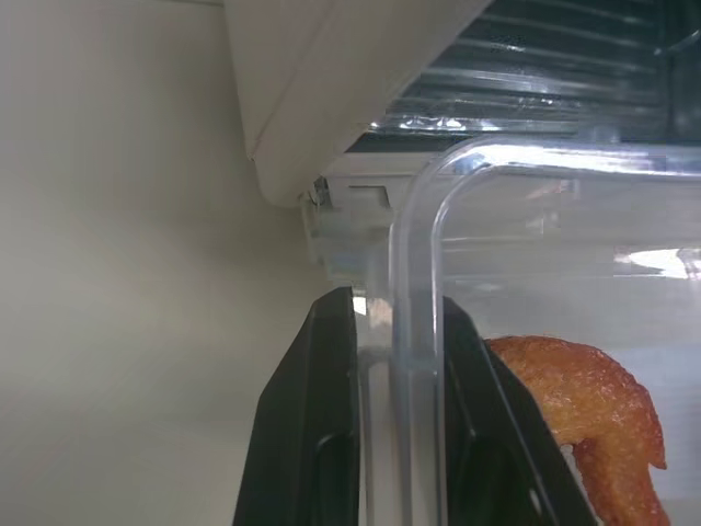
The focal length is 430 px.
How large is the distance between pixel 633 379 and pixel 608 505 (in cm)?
3.7

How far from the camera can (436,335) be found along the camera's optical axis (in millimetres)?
75

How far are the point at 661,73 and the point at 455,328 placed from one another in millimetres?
216

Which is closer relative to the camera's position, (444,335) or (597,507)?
(444,335)

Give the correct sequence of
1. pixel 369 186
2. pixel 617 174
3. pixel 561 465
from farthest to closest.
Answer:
pixel 369 186, pixel 617 174, pixel 561 465

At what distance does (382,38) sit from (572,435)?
0.368ft

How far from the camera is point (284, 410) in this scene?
6.4 cm

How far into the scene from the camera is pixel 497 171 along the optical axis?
0.275ft

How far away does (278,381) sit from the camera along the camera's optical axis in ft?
0.221

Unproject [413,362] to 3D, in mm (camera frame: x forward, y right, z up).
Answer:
(73, 11, -17)

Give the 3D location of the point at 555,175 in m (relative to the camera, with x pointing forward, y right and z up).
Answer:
(0.089, 0.043, 0.018)

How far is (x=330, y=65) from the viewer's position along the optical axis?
83 mm

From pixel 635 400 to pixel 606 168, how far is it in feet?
0.247

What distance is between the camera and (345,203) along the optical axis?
0.146 m

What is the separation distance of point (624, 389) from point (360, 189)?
0.331 ft

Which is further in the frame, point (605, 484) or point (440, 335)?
point (605, 484)

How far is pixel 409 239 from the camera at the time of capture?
75 millimetres

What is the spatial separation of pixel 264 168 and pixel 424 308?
0.276 ft

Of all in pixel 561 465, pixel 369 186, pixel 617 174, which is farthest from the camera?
pixel 369 186

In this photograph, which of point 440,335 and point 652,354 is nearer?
point 440,335

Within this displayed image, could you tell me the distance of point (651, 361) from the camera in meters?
0.156

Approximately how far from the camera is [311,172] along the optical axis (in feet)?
0.393

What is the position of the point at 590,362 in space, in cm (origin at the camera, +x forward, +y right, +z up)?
(12.3, 6.9, -2.8)
